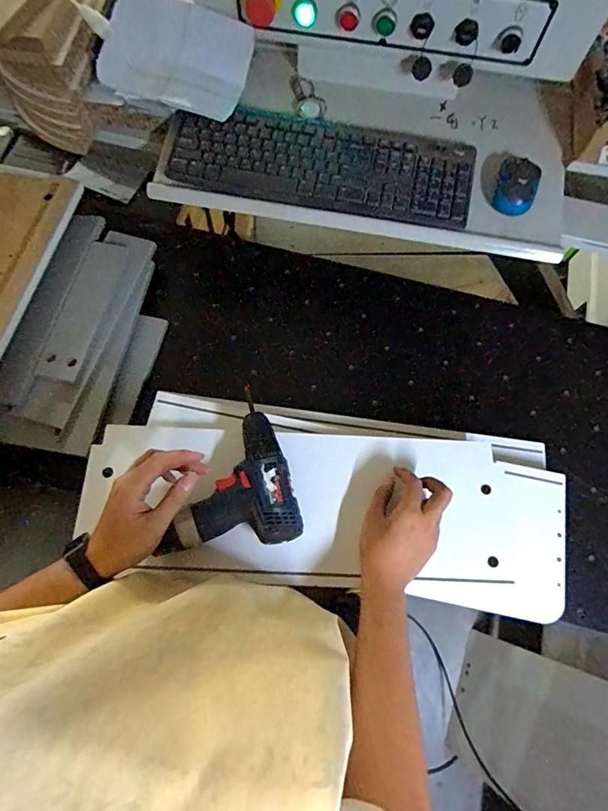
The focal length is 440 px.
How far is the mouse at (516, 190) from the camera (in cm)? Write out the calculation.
Edge pixels: (524, 158), (508, 216)
True span: about 8.6 cm
Span in pixels = sqrt((524 - 508)^2 + (216 - 158)^2) = 60 px
Depth = focal length * true span / span in pixels = 440 * 8.6 / 60 = 63.1 cm
